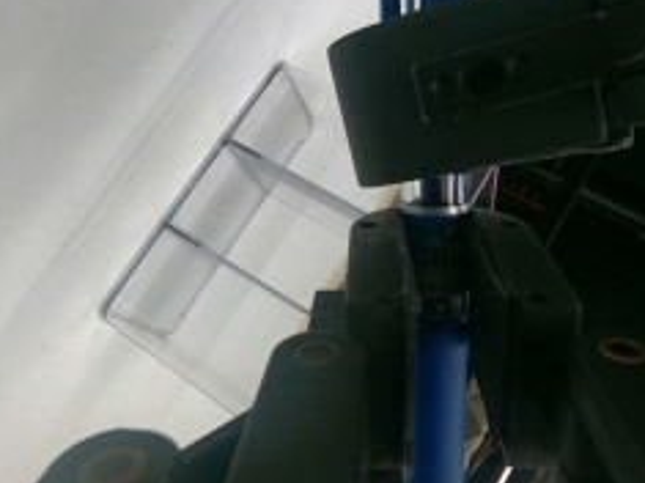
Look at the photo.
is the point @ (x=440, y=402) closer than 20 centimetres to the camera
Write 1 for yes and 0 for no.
1

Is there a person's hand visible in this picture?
No, none is visible.

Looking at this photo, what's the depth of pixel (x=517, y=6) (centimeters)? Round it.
8 centimetres.

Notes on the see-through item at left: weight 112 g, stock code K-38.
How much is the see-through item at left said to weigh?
112 g

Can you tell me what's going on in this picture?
Black gripper parts surround a blue cylindrical object with a shiny metal band, while a clear divided container sits on a pale surface to the left.

